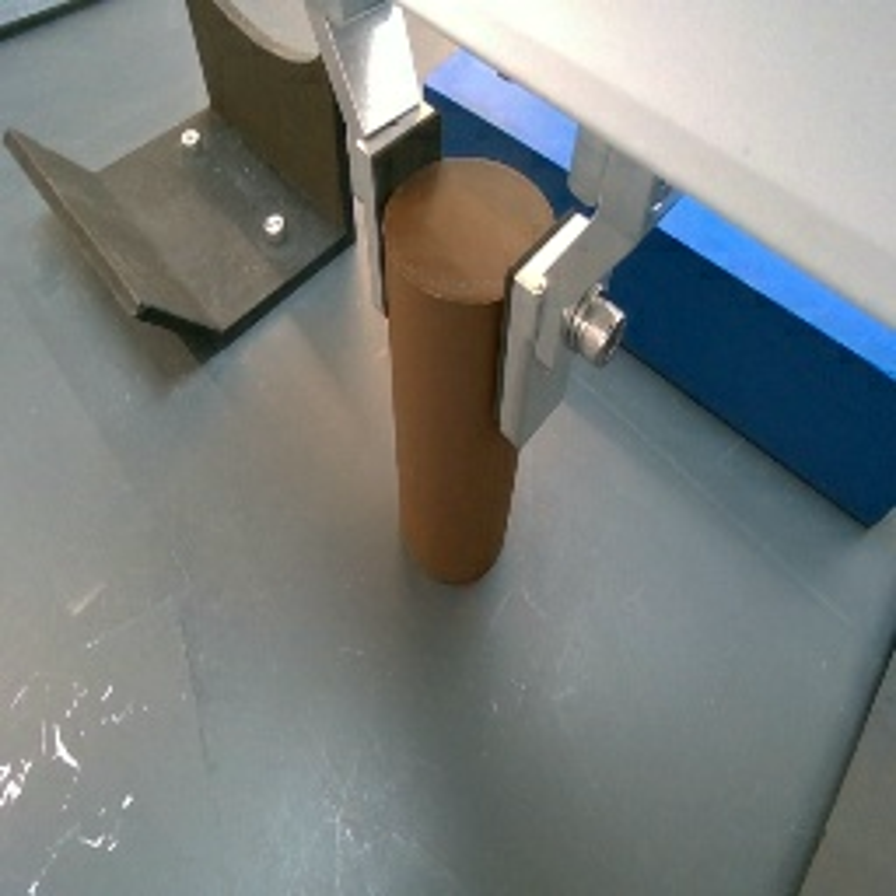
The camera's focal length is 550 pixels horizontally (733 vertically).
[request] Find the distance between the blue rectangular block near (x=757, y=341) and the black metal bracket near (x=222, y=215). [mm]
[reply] Just about 244 millimetres.
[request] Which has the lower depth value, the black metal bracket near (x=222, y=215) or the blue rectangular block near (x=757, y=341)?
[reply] The blue rectangular block is closer to the camera.
